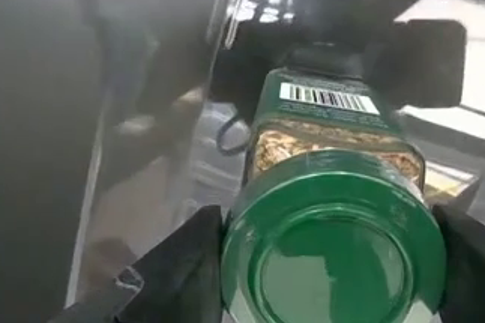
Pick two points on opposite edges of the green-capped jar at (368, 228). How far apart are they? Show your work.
Actual size ≈ 4.0 cm
Edge pixels: (232, 208), (443, 239)
Apparent size = √((443 - 232)² + (239 - 208)²) = 213 px
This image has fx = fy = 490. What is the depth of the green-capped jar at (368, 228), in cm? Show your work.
Distance from the camera = focal length · actual size / apparent size = 490 · 4.0 / 213 = 9.2 cm
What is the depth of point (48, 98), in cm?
21.9
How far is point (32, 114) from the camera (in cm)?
22.3
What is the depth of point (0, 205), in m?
0.24
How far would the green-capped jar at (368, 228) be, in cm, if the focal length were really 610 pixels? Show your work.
Distance from the camera = focal length · actual size / apparent size = 610 · 4.0 / 213 = 11.5 cm
